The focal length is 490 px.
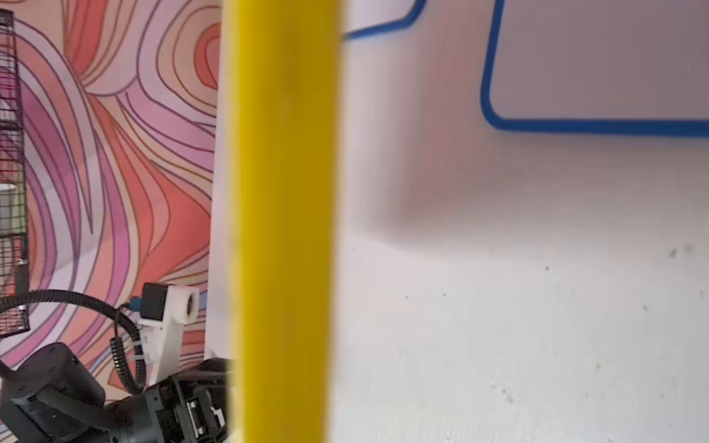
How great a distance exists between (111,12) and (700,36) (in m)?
0.698

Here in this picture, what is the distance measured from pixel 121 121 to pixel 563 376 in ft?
2.204

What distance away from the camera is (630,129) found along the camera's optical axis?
0.746 feet

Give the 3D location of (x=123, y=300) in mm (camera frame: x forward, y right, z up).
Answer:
(739, -377, -119)

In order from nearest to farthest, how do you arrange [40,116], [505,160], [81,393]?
[505,160]
[81,393]
[40,116]

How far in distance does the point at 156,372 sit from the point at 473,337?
0.271 metres

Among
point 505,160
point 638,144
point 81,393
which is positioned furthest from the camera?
point 81,393

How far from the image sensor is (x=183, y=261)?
78.0 cm

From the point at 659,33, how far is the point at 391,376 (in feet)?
0.782

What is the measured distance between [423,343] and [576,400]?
0.104m

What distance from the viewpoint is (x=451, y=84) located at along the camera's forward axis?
317 millimetres

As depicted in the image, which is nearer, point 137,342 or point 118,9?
point 137,342

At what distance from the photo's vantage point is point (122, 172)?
71.1cm

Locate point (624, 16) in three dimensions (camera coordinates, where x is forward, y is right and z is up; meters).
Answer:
(0.232, 0.110, 0.079)

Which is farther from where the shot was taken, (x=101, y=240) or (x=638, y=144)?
(x=101, y=240)

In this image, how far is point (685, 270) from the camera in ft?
0.681

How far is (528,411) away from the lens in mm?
260

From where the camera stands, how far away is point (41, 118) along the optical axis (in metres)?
0.644

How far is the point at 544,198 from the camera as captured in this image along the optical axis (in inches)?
10.21

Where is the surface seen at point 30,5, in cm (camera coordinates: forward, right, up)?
(62.1, -43.9, 27.2)

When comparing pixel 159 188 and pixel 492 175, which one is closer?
pixel 492 175

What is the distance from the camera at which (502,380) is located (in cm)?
27.4

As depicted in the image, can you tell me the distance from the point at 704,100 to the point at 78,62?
2.335 feet
